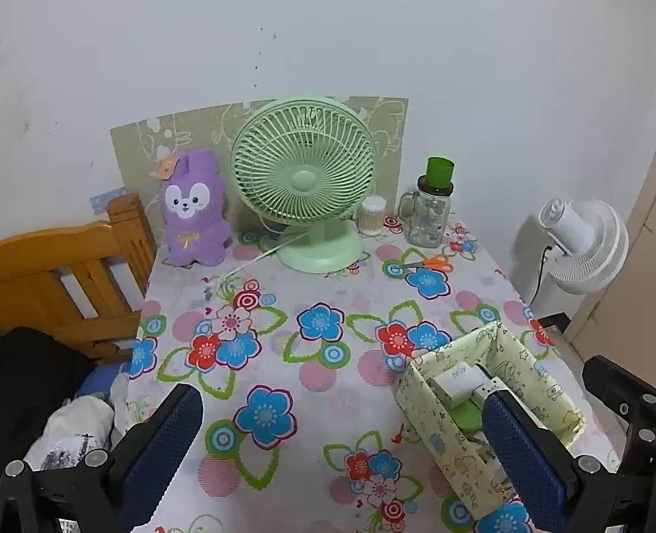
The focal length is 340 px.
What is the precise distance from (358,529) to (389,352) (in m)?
0.267

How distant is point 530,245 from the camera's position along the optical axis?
3.238ft

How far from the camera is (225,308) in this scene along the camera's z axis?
565 mm

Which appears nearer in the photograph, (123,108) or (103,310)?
(123,108)

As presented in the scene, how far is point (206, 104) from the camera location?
0.552 meters

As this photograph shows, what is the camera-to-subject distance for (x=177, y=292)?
0.592 m

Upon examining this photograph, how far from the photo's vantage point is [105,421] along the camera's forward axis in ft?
1.744

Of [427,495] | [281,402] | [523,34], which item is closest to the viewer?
[427,495]

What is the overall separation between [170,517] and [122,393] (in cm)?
30.2

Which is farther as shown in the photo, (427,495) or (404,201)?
(404,201)

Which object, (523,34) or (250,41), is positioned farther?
(523,34)

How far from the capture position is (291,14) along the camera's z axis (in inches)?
18.67

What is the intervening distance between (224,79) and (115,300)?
58.0 cm

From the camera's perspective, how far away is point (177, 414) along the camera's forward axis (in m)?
0.093

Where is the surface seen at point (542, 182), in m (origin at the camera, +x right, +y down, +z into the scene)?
(0.624, -0.259, 0.825)

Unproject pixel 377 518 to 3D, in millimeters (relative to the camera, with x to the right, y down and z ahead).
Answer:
(55, 290, 308)

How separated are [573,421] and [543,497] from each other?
36.2cm

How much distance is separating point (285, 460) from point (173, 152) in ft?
1.891

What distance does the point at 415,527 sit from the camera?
29.5 centimetres

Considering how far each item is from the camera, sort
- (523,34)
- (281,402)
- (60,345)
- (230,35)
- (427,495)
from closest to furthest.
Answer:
(427,495) → (281,402) → (230,35) → (523,34) → (60,345)

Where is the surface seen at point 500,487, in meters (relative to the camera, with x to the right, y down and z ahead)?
(0.169, 0.213, 0.245)

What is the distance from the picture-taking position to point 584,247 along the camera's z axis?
724 mm

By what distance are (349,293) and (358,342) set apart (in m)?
0.106
